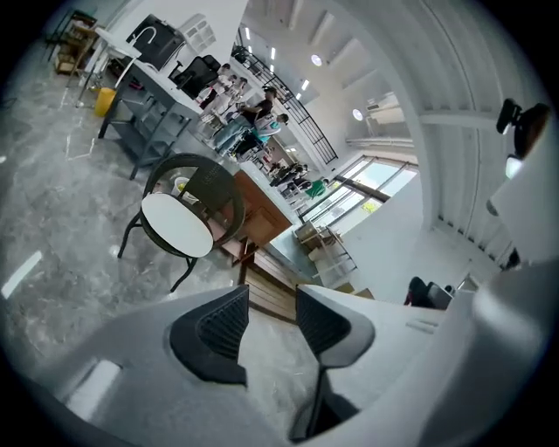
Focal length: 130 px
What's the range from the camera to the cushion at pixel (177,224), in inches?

Roughly 21.5 in

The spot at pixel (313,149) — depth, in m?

Roughly 5.411 m

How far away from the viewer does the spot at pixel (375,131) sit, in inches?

Roughly 150.8 in

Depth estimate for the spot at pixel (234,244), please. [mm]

Roughly 1296 mm

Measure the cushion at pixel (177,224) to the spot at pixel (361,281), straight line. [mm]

Roughly 2761 mm

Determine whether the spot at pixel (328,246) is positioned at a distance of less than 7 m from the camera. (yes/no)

Yes

